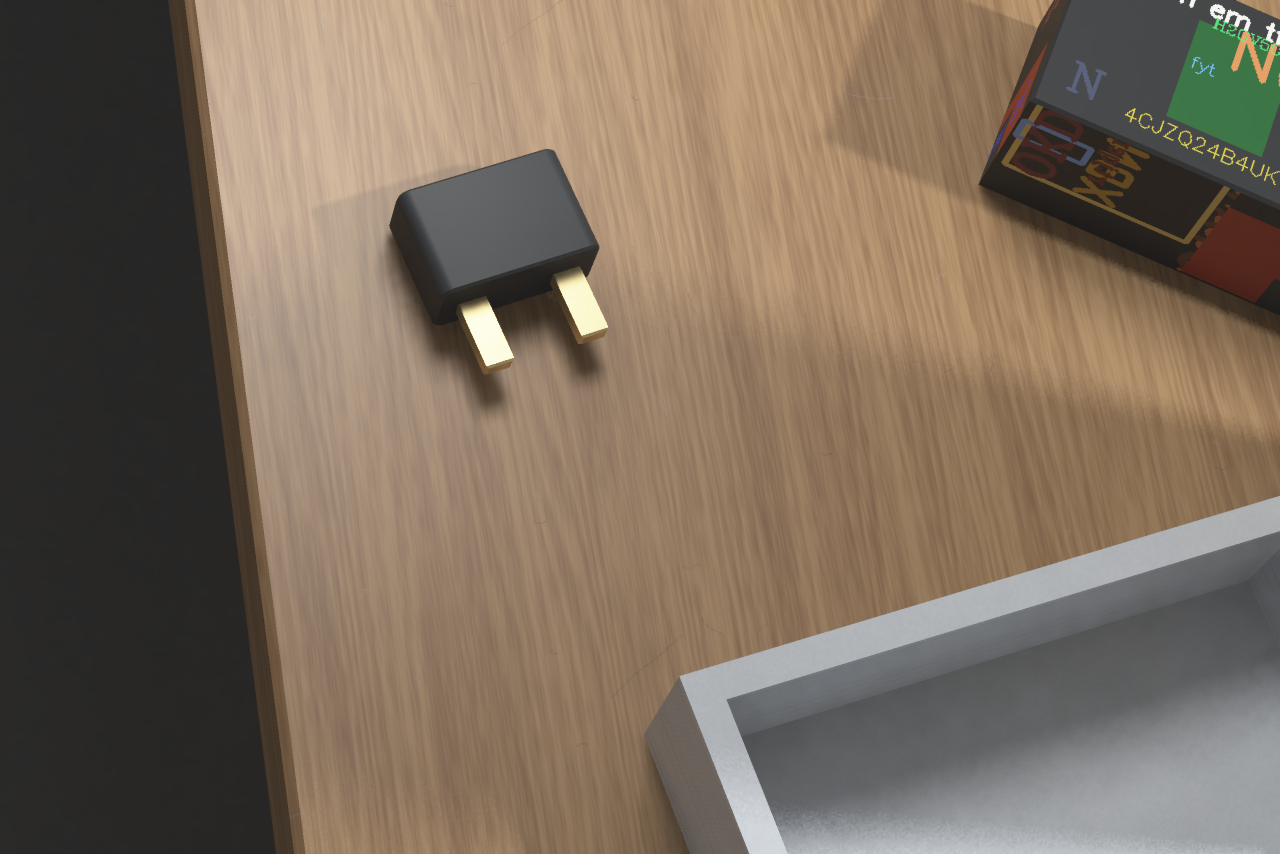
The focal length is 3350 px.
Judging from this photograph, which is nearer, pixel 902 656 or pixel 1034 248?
pixel 902 656

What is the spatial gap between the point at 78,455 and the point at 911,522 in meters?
0.75

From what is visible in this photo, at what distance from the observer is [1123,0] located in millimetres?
734

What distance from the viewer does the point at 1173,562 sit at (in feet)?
2.25

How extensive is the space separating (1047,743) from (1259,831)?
0.05 m

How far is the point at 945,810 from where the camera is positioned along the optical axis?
0.69 meters

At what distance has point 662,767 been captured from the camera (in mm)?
678

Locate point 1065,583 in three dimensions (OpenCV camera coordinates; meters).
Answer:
(0.086, 0.032, 0.678)

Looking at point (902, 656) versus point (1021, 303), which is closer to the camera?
point (902, 656)

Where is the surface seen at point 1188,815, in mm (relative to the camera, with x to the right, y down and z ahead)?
(114, 81, 698)

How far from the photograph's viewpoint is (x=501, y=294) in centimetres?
71.1

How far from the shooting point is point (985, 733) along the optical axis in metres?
0.70

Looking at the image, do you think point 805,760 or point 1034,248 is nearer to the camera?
point 805,760

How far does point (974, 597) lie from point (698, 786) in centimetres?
6.8

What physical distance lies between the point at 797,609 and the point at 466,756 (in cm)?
7.9

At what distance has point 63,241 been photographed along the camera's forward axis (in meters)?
1.45

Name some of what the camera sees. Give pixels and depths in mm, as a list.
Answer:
- charger (499, 249): 704 mm

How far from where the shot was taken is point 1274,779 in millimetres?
705
